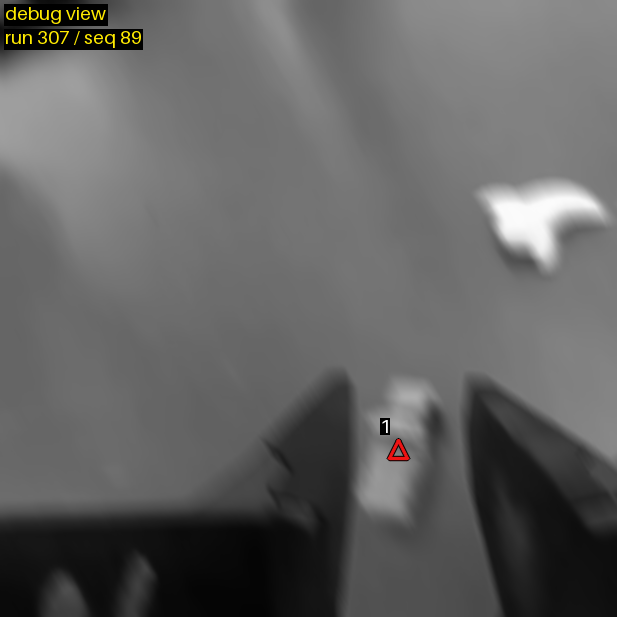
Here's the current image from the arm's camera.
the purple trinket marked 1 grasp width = 1.4 cm
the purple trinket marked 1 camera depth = 13.8 cm
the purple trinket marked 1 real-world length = 3.4 cm
